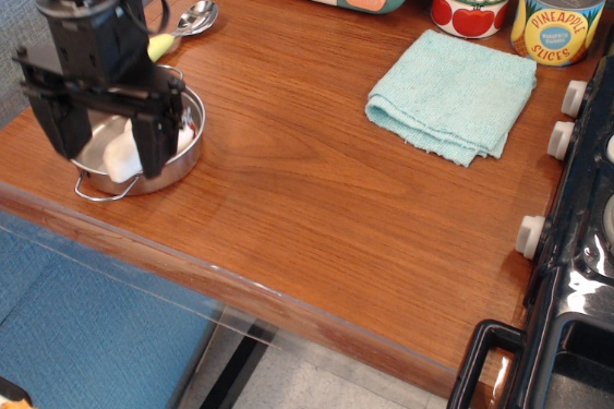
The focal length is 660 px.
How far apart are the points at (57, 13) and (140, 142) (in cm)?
8.5
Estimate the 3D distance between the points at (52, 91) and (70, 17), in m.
0.073
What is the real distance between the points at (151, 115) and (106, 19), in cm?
5.8
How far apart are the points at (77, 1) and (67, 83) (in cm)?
7.6
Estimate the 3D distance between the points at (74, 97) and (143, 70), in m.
0.046
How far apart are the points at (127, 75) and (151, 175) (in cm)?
6.5
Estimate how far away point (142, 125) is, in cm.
36.7
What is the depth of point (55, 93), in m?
0.378
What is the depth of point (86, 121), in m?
0.416
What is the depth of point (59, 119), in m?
0.387
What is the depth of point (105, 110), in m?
0.381
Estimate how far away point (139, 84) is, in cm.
36.0
